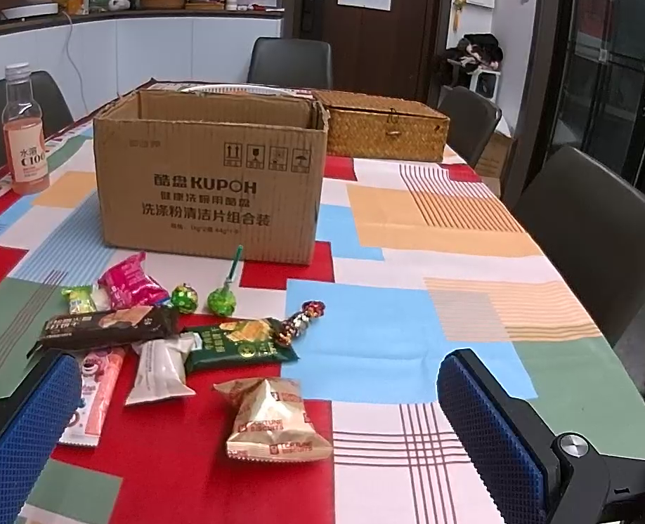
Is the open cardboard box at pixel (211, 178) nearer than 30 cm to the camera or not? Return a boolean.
false
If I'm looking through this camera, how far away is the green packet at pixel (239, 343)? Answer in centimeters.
approx. 34.1 cm
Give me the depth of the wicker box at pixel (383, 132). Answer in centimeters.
approx. 77.7 cm
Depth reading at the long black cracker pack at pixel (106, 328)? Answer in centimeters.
approx. 30.1 cm
